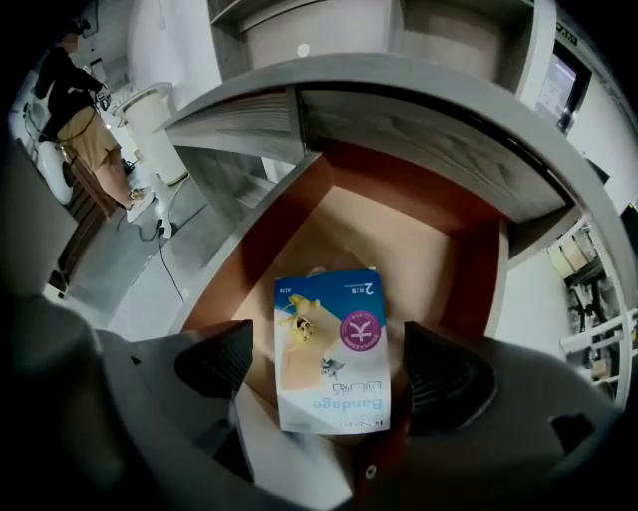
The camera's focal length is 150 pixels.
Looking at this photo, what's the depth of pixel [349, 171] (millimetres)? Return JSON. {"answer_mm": 150}
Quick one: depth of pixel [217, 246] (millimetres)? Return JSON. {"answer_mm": 785}
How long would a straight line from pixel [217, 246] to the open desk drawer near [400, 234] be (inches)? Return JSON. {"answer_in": 37.3}
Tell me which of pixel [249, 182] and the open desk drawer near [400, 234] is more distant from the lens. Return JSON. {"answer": "pixel [249, 182]"}
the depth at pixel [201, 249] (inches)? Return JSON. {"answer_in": 27.7}
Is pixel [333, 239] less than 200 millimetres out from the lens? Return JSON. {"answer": true}
